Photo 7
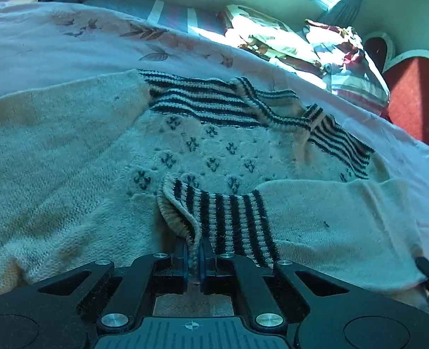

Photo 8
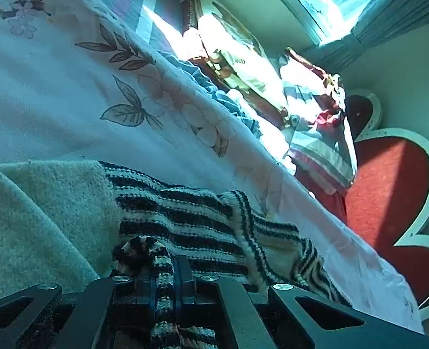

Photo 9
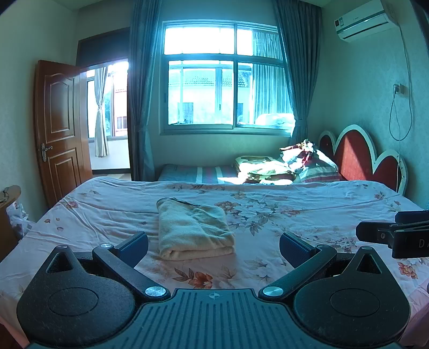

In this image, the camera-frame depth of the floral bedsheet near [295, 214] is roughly 28.7 in.
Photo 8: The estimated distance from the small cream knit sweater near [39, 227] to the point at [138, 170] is 3.5 in.
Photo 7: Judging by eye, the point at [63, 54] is 9.4 in from the camera.
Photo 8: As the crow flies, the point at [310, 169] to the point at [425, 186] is 25.7 in.
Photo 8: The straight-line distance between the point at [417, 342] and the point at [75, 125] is 7.2 in.
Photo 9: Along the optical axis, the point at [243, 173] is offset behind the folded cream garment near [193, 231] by 54.3 in.
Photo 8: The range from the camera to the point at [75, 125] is 6.9 in.
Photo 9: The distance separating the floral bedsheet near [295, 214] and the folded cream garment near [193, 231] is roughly 16.5 in.
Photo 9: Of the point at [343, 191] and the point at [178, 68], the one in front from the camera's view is the point at [343, 191].
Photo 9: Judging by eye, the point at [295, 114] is 87.3 in from the camera.
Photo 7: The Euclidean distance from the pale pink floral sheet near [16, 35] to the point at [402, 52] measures 83.0 in.
